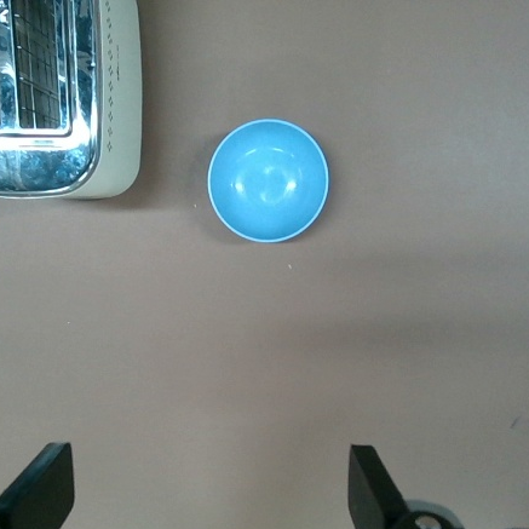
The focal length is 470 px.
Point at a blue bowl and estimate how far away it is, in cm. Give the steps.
Location: (269, 180)
Edge pixels: (268, 119), (268, 241)
Size in the image = 241 - 119 = 122 px
True size ≈ 13.8 cm
Distance = focal length * true size / size in the image = 470 * 13.8 / 122 = 53.2 cm
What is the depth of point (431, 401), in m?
0.619
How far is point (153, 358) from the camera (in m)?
0.616
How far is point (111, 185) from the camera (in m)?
0.485
